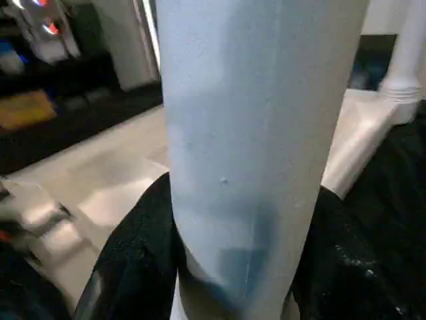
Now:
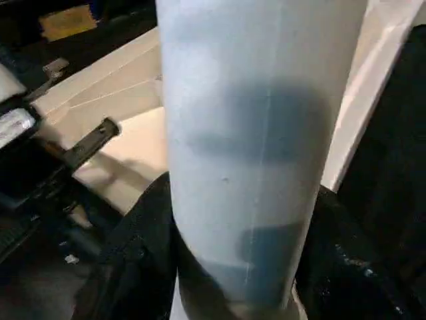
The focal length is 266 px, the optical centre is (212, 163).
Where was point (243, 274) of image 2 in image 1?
moved
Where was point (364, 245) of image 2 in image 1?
on the gripper
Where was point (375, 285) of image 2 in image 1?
on the gripper
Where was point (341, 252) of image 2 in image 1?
on the gripper
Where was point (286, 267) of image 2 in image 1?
on the gripper
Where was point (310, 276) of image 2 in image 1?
on the gripper
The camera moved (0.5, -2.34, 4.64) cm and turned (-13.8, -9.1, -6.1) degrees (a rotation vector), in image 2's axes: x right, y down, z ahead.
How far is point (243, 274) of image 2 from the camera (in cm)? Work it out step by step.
Same point in image 1: it moved, so can't triangulate
Depth ≈ 7.0 cm
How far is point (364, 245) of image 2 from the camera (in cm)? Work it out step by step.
Same point in image 1: it moves with the camera, so can't triangulate
Depth ≈ 6.3 cm
